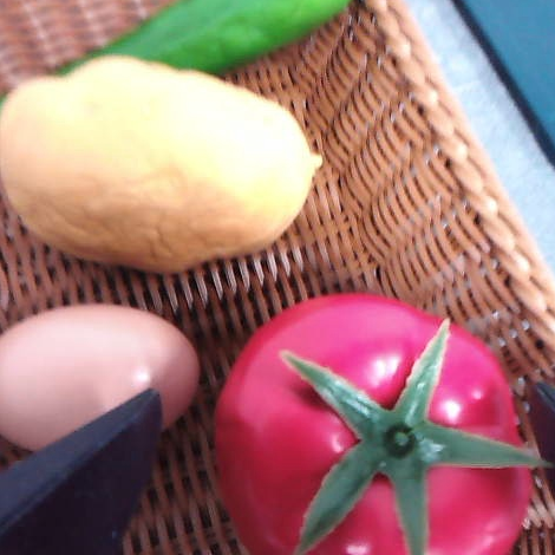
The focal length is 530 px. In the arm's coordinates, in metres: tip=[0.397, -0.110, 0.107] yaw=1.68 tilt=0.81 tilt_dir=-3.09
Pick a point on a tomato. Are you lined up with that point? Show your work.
Tomato: pixel (369, 431)
Where the gripper would land if lowered vertically: (352, 401)
Gap right in the picture: about 0.003 m
Gap up in the picture: about -0.007 m
Picture right, in the arm's axes = (cos(yaw), sin(yaw)) = (cos(1.68), sin(1.68)) = (-0.109, 0.994)
Picture up, in the arm's axes = (-sin(yaw), cos(yaw)) = (-0.994, -0.109)
Move = gap right * picture right + gap up * picture up = 0.003 * (-0.109, 0.994) + (-0.007) * (-0.994, -0.109) = (0.007, 0.004) m
New position = tip + move = (0.397, -0.110) + (0.007, 0.004) = (0.404, -0.106) m
Distance to move = sqrt(0.007^2 + 0.004^2) = 0.008 m
Lined up (within 0.02 m)? 0.008 < 0.02, so yes
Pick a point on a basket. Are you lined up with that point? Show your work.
Basket: pixel (433, 214)
Where the gripper would land if lowered vertically: (352, 401)
Gap right in the picture: about 0.030 m
Gap up in the picture: about 0.069 m
Picture right, in the arm's axes = (cos(yaw), sin(yaw)) = (cos(1.68), sin(1.68)) = (-0.109, 0.994)
Picture up, in the arm's axes = (-sin(yaw), cos(yaw)) = (-0.994, -0.109)
Move = gap right * picture right + gap up * picture up = 0.030 * (-0.109, 0.994) + 0.069 * (-0.994, -0.109) = (-0.072, 0.022) m
New position = tip + move = (0.397, -0.110) + (-0.072, 0.022) = (0.325, -0.088) m
Distance to move = sqrt((-0.072)^2 + 0.022^2) = 0.075 m
Lined up (within 0.02 m)? 0.075 >= 0.02, so no
